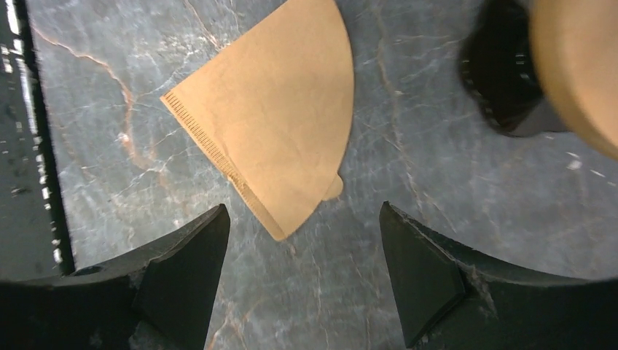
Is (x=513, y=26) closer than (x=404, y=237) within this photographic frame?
No

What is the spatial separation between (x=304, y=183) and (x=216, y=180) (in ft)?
0.182

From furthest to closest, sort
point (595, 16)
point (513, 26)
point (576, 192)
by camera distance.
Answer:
1. point (576, 192)
2. point (513, 26)
3. point (595, 16)

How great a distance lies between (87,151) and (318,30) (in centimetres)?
15.8

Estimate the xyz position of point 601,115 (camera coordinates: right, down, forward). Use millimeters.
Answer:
(98, -20, 104)

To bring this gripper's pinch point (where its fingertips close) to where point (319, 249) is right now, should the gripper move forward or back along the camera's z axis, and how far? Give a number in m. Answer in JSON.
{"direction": "forward", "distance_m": 0.059}

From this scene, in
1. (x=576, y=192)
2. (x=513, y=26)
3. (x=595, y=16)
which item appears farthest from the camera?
(x=576, y=192)

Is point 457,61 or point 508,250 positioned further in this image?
point 508,250

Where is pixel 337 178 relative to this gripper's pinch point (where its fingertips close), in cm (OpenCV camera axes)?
(2.0, -1.5, 5.1)

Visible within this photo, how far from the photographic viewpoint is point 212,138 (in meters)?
0.193

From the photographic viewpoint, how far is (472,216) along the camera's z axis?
8.22 inches

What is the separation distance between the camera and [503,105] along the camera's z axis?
19.0 cm

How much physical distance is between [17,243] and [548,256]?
35.2 cm

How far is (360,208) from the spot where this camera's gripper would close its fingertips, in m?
0.066

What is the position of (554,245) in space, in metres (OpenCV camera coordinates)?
(0.170, 0.048, 0.215)

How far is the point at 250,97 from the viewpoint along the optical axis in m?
0.189

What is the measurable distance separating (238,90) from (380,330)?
188 mm

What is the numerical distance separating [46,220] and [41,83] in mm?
84

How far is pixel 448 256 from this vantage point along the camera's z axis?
85 millimetres

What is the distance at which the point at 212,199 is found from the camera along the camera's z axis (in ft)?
0.654

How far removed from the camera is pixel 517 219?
8.28 inches

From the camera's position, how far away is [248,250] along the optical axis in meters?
0.206

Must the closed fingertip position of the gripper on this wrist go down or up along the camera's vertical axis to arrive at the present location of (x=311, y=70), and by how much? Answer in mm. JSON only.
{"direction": "up", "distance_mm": 80}

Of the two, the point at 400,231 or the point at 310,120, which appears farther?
the point at 310,120

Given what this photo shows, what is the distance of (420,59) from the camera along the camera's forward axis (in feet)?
0.624

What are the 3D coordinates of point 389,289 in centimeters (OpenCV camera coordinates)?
(5.6, 7.8, 21.5)

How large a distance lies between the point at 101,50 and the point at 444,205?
0.757 feet
